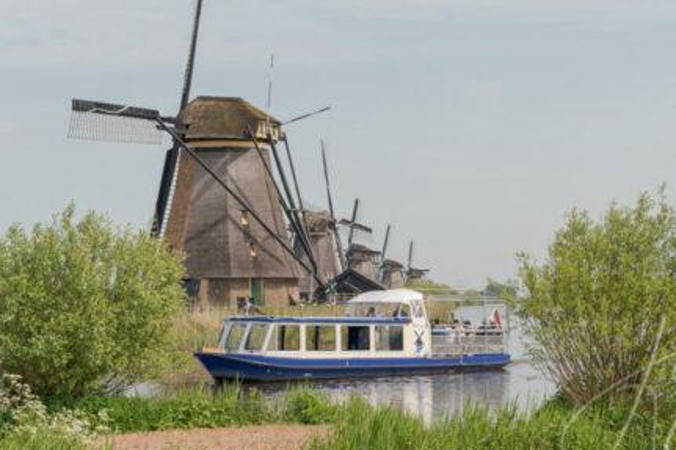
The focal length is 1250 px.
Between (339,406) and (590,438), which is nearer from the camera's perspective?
(590,438)

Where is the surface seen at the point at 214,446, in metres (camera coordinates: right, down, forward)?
(-1.69, 3.03, 17.34)

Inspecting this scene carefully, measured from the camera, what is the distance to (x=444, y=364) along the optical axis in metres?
44.4

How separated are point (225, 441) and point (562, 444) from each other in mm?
4890

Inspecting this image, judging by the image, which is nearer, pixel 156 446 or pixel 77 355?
pixel 156 446

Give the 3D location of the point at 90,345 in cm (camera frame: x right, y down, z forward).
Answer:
(-409, 200, 2113)

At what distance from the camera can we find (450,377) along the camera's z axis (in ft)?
143

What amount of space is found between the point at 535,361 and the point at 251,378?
66.6 feet

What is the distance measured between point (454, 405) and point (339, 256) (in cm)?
4182

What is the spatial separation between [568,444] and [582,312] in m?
2.52

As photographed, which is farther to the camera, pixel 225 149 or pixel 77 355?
pixel 225 149

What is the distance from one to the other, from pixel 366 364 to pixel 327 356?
178cm

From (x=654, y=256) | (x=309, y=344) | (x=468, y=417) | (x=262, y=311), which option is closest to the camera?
(x=468, y=417)

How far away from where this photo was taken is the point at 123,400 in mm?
21046

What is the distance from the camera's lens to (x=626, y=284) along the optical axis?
58.5ft

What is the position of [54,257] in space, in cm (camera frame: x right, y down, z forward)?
(-477, 56, 2153)

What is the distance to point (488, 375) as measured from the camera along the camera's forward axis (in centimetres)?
4521

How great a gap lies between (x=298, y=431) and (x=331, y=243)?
5537cm

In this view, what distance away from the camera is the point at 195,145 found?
53.3 metres

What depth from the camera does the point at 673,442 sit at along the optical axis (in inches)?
691

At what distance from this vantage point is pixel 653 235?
18.3m

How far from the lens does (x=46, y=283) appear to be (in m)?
21.4

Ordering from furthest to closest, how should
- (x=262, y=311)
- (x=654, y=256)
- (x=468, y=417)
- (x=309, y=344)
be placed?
(x=262, y=311) → (x=309, y=344) → (x=654, y=256) → (x=468, y=417)
